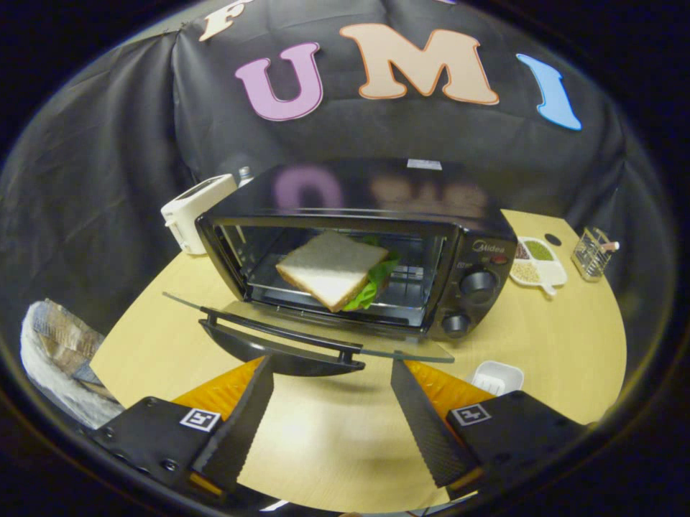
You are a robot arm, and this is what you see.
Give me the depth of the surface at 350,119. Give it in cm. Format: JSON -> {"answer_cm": 54.7}
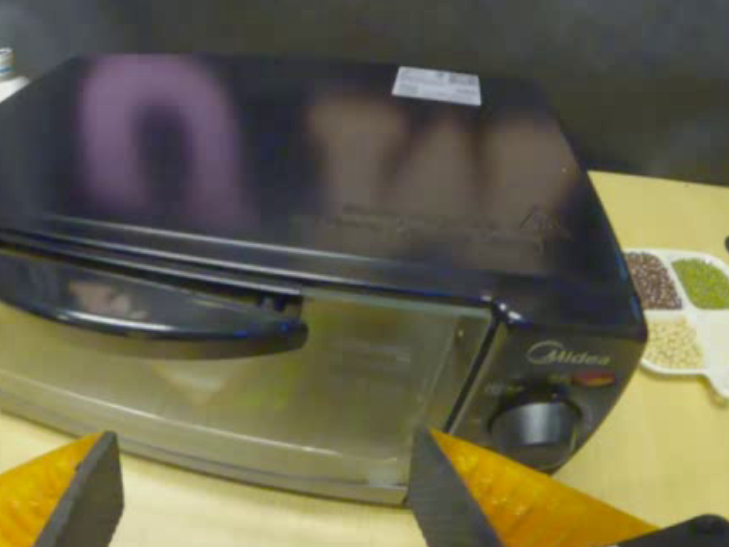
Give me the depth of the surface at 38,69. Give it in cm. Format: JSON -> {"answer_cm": 64.3}
